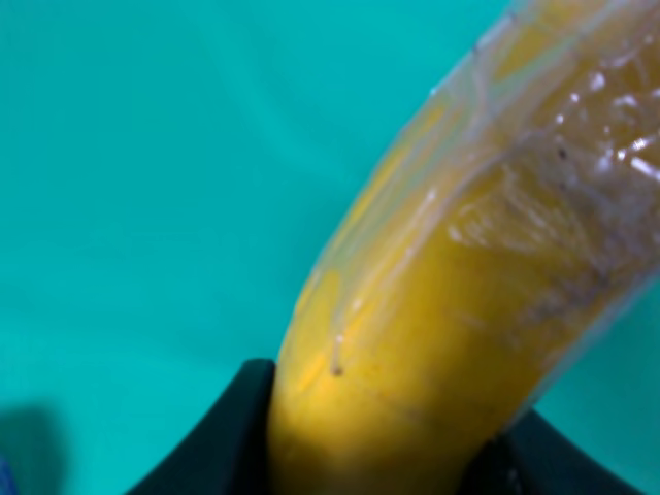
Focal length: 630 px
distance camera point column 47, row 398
12.2 in.

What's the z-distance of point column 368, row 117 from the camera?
Depth: 13.5 in.

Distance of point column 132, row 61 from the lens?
It's 13.5 in away.

